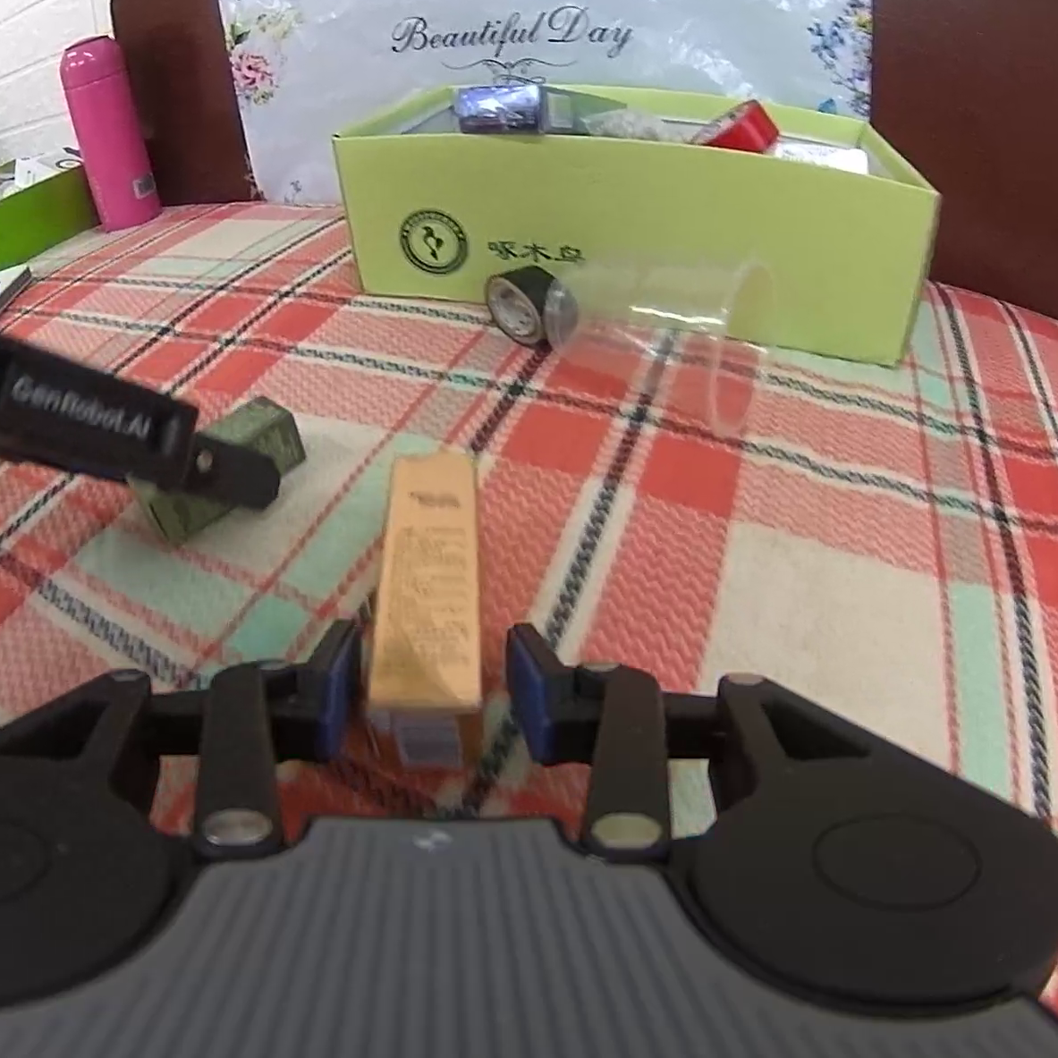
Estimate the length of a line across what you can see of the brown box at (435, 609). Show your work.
Actual size ≈ 2.0 cm
Opposite edges: (375, 609), (478, 609)
Apparent size = 478 − 375 = 103 px
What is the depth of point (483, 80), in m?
0.40
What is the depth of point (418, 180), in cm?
28.8
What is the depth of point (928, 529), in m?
0.18
